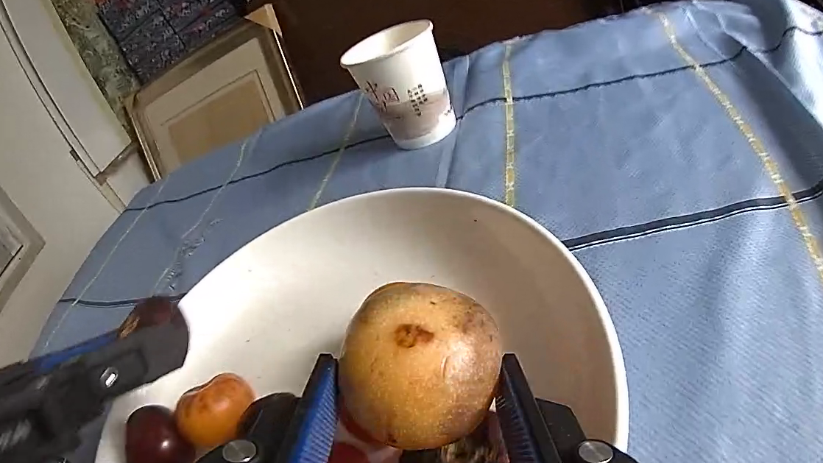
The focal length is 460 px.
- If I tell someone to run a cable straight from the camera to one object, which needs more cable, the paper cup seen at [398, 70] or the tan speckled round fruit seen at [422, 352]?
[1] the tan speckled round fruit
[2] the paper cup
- 2
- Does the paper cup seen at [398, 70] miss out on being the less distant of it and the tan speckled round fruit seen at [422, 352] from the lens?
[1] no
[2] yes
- 2
